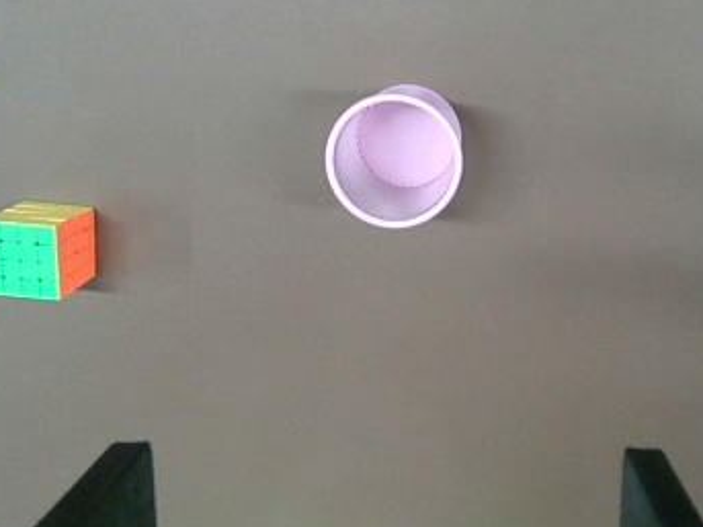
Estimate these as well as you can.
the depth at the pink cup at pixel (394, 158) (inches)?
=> 23.8 inches, roughly.
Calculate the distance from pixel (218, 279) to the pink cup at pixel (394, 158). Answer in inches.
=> Approximately 7.1 inches.
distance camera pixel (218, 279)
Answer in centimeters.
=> It's roughly 66.9 centimeters from the lens.
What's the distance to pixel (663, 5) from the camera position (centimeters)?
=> Depth: 54.2 centimeters.
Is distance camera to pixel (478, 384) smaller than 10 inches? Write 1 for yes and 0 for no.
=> 0
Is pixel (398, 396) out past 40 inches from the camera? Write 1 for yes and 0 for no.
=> 0
